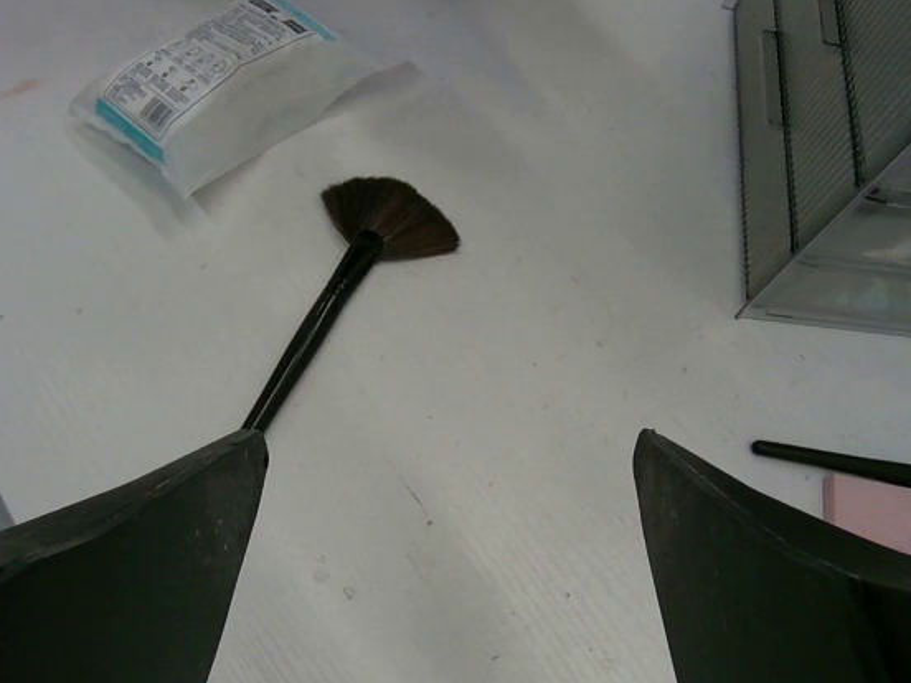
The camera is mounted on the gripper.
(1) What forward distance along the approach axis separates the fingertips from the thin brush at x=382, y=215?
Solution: 8.5 inches ahead.
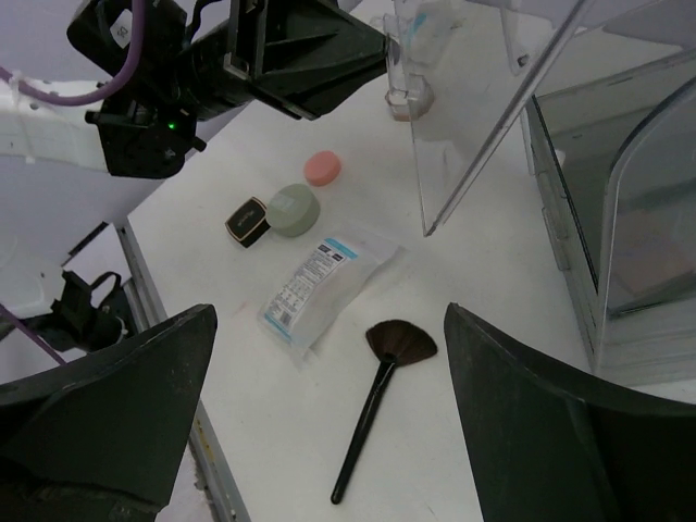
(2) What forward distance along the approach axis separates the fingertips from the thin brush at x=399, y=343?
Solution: 5.5 inches ahead.
